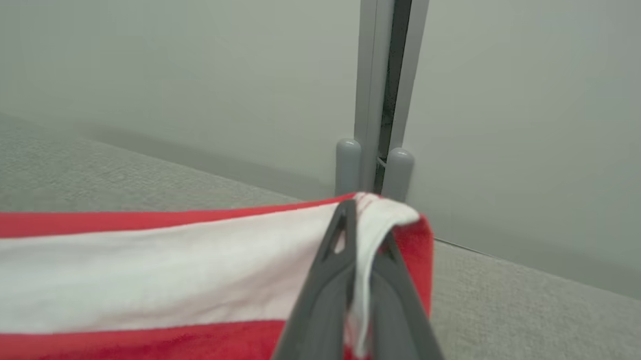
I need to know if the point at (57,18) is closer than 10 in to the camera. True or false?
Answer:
false
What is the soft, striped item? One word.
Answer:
Cloth
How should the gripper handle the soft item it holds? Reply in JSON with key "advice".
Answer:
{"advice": "Keep a firm pinch on its edge and move slowly so it doesn't slip or snag."}
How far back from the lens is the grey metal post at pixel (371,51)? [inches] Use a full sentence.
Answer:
The grey metal post at pixel (371,51) has a depth from the camera of 15.1 in.
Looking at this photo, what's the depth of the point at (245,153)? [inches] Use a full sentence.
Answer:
The distance between the lens and the point at (245,153) is 22.1 in.
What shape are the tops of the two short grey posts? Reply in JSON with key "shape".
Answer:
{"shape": "rounded"}
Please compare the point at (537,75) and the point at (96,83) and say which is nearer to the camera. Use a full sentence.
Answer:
Out of the point at (537,75) and the point at (96,83), closest to the camera is the point at (537,75).
